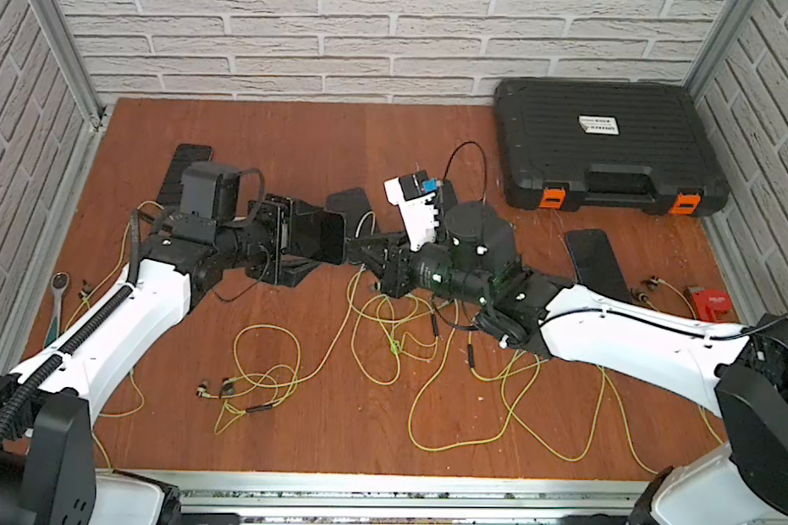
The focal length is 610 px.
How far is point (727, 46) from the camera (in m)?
1.097
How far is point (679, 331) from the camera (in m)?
0.520
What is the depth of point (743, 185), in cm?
106.3
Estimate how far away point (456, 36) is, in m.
1.140
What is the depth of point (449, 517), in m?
0.789
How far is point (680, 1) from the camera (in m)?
1.081
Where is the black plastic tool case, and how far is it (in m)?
(567, 145), 1.101 m
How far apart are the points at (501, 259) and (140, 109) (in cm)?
87.1
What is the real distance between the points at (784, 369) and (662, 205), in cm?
59.4
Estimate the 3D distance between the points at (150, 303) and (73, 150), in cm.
77.2
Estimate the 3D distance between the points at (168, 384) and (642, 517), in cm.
62.5
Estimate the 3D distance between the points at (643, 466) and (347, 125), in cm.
75.1
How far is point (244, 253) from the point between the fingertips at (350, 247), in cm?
15.1
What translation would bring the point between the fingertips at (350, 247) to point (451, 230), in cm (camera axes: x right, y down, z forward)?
10.9, -3.7, -15.7
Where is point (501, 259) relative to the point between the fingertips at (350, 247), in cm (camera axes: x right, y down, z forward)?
16.0, -0.7, -16.5
